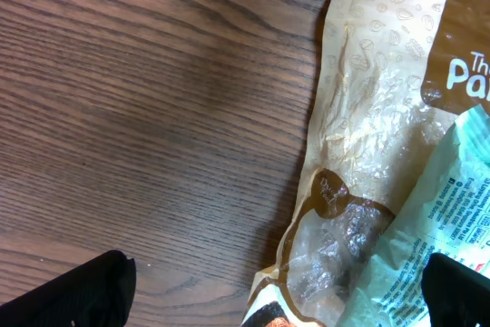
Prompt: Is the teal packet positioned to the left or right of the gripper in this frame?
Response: right

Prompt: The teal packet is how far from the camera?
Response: 9.2cm

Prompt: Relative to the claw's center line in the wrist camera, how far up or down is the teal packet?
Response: up 2.3cm

